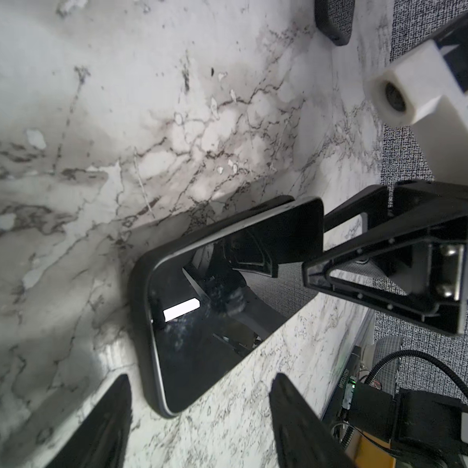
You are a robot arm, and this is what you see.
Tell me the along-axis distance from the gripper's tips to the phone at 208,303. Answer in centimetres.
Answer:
I'd say 3.6 centimetres.
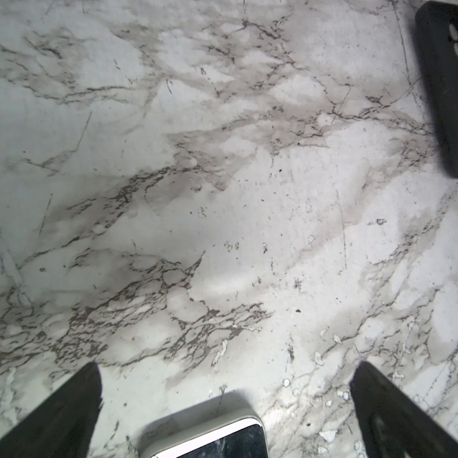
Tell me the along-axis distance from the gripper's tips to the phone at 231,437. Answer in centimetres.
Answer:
I'd say 2.1 centimetres.
